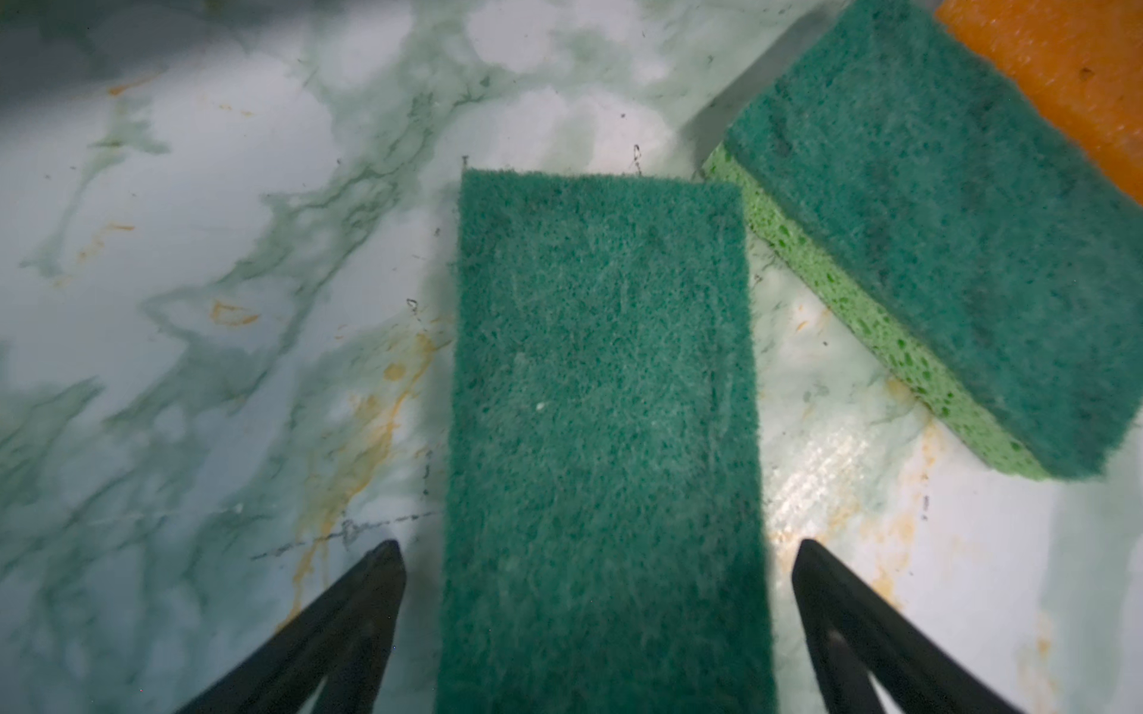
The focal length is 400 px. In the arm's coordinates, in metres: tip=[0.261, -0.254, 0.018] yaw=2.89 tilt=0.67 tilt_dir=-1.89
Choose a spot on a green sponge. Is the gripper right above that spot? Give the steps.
Green sponge: pixel (605, 606)
Going straight down, the gripper lands at: (592, 562)
Error right in the image ≈ 0.001 m
Error up in the image ≈ -0.005 m
Image right, in the arm's axes = (cos(yaw), sin(yaw)) = (cos(2.89), sin(2.89)) = (-0.969, 0.249)
Image up, in the arm's axes = (-sin(yaw), cos(yaw)) = (-0.249, -0.969)
Move = error right × image right + error up × image up = 0.001 × (-0.969, 0.249) + (-0.005) × (-0.249, -0.969) = (0.000, 0.005) m
Target = tip + move = (0.261, -0.254) + (0.000, 0.005) = (0.261, -0.249) m
Distance to move = √(0.000² + 0.005²) = 0.005 m
Lined up (within 0.02 m)? 0.005 < 0.02, so yes
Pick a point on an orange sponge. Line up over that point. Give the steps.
Orange sponge: pixel (1065, 48)
Going straight down, the gripper lands at: (592, 562)
Error right in the image ≈ 0.130 m
Error up in the image ≈ 0.123 m
Image right, in the arm's axes = (cos(yaw), sin(yaw)) = (cos(2.89), sin(2.89)) = (-0.969, 0.249)
Image up, in the arm's axes = (-sin(yaw), cos(yaw)) = (-0.249, -0.969)
Move = error right × image right + error up × image up = 0.130 × (-0.969, 0.249) + 0.123 × (-0.249, -0.969) = (-0.157, -0.087) m
Target = tip + move = (0.261, -0.254) + (-0.157, -0.087) = (0.104, -0.341) m
Distance to move = √((-0.157)² + (-0.087)²) = 0.179 m
Lined up already (within 0.02 m)? 0.179 ≥ 0.02, so no
